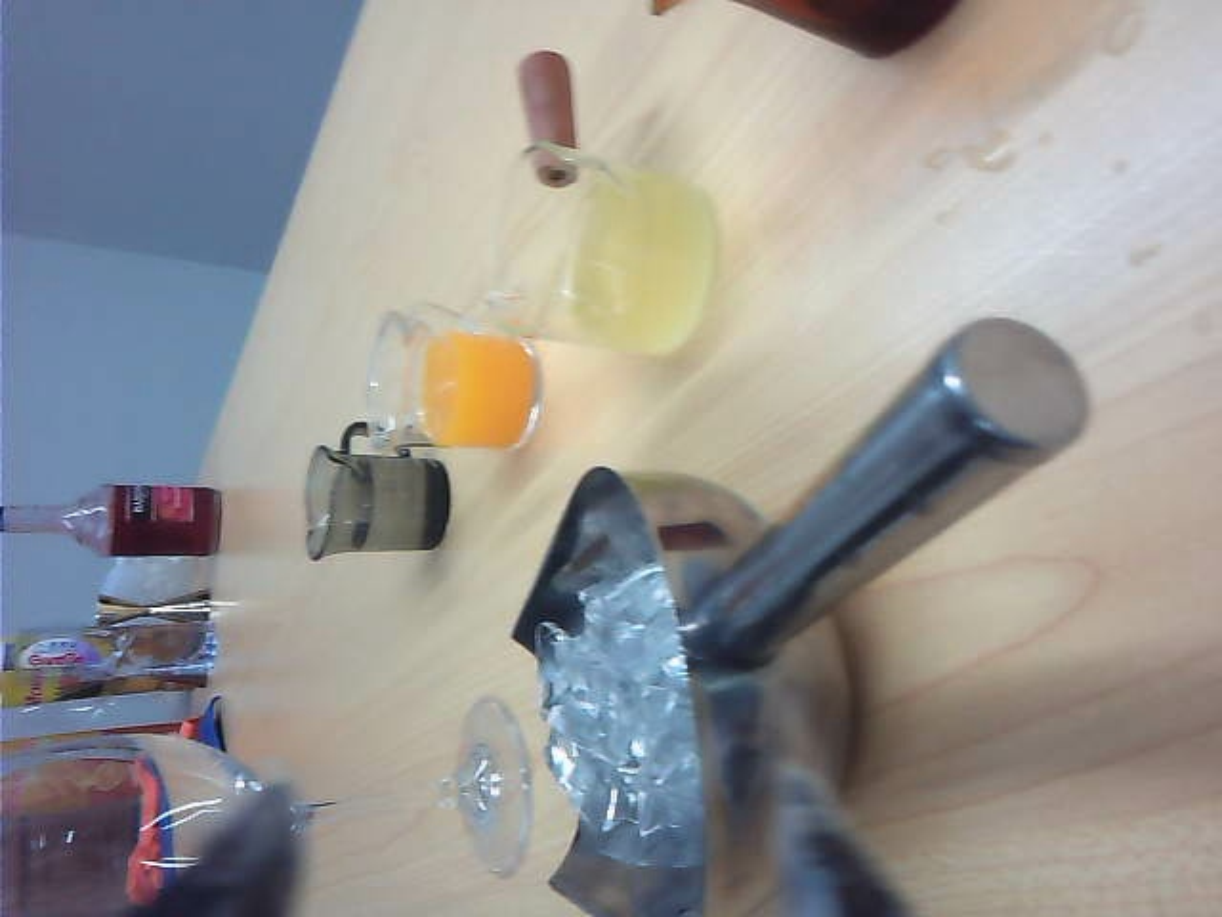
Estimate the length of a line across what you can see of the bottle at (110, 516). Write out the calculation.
True size ≈ 8.5 cm
Opposite edges: (110, 486), (110, 554)
Apparent size = 554 − 486 = 68 px
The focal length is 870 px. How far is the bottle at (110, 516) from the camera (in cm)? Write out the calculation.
Distance = focal length × true size ÷ apparent size = 870 × 8.5 ÷ 68 = 108.8 cm
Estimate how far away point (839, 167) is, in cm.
23.6
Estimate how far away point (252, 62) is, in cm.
203.9
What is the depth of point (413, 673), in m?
0.49
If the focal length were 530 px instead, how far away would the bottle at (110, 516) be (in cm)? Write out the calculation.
Distance = focal length × true size ÷ apparent size = 530 × 8.5 ÷ 68 = 66.2 cm
